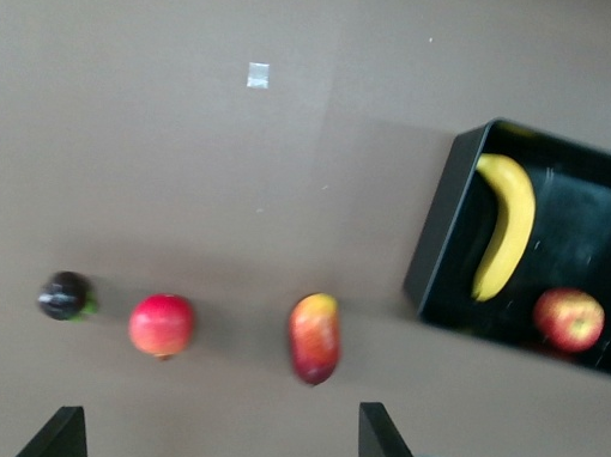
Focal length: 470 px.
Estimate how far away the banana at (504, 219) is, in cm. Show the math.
True size ≈ 16.3 cm
Edges: (502, 287), (506, 156)
Apparent size = √((506 - 502)² + (287 - 156)²) = 131 px
Depth = focal length × true size / apparent size = 470 × 16.3 / 131 = 58.5 cm
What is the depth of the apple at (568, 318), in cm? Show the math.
True size ≈ 7.5 cm
Edges: (546, 341), (590, 297)
Apparent size = √((590 - 546)² + (341 - 297)²) = 62 px
Depth = focal length × true size / apparent size = 470 × 7.5 / 62 = 56.9 cm
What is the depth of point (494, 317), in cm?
62.8
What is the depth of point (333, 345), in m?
0.59
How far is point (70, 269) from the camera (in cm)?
62.3
